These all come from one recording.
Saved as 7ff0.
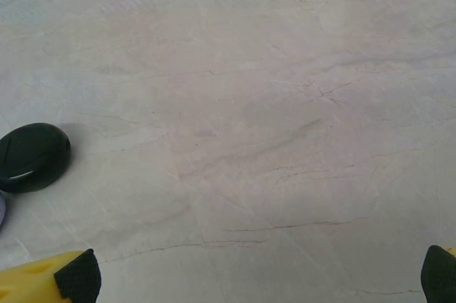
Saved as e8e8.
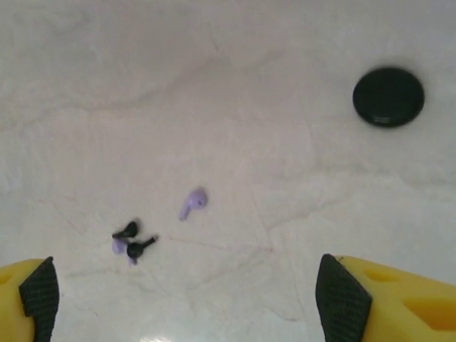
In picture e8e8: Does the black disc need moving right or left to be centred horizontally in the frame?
left
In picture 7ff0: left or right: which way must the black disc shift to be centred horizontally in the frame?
right
